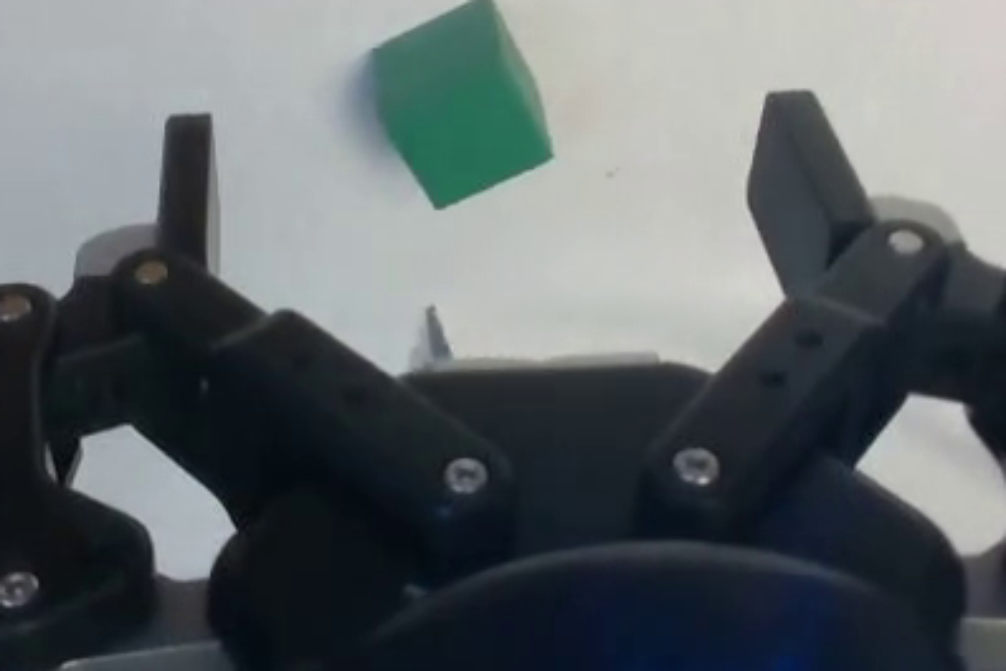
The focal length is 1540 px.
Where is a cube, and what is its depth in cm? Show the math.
Location: (457, 97)
Edges: (422, 26), (497, 184)
Span in pixels = √((497 − 422)² + (184 − 26)²) = 175 px
Actual span ≈ 6.7 cm
Distance from the camera = focal length × actual span / span in pixels = 1540 × 6.7 / 175 = 59.0 cm
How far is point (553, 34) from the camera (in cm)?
59.9
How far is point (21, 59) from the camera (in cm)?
59.9
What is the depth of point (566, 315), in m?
0.700
